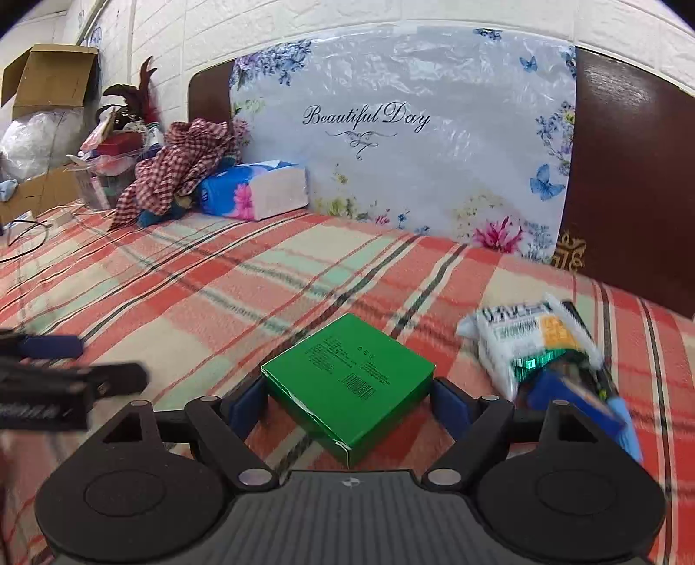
Input: Now determine: the point at (468, 134) or the white snack packet at (521, 343), which is farther from the camera?
Output: the point at (468, 134)
Input: What's the range from the camera to the green box at (350, 378)?
Output: approximately 12.4 cm
Input: Is the point at (372, 271) further away from the camera than the point at (328, 191)? Write 1 for yes and 0 for no.
Output: 0
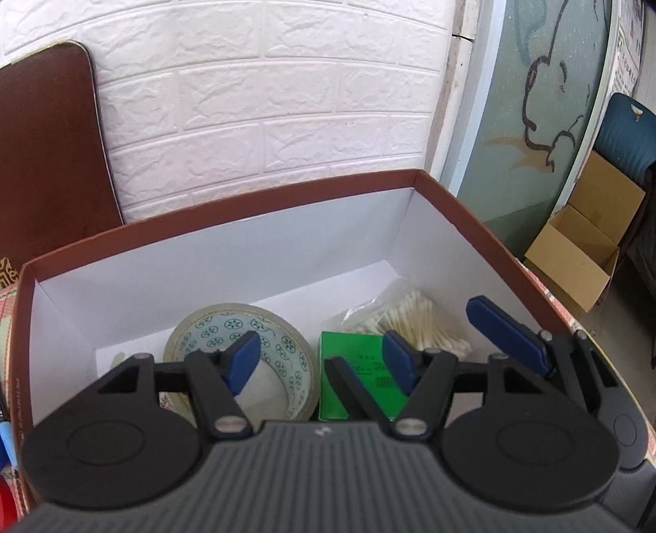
Input: What's the range from the camera to the brown-rimmed white box at (229, 205)?
Output: approximately 17.3 cm
Input: Is the green packet at (352, 348) further away from the camera than the white brick wall at (266, 103)? Write 1 for yes and 0 for no.
Output: 0
